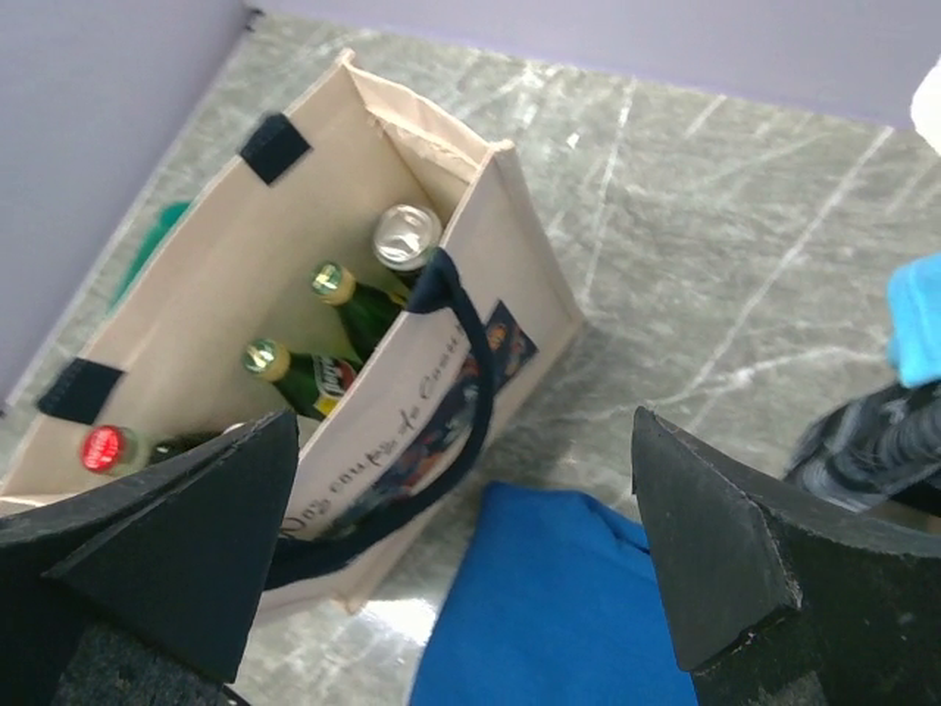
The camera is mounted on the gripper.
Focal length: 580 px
How far ahead of the fingertips is the canvas bag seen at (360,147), measured along the gripper's pointing direction? Round it.
28 centimeters
If I wanted my jaws lined up with the green bottle seen at (368,309), how far would I slide sideways? Round it.
Left: 8 centimeters
With respect to the gripper, is the dark bottle seen at (119,452) located on the left or on the right?
Left
So how far away from us is the green bottle seen at (368,309) in this picture? Round it.
43 centimeters
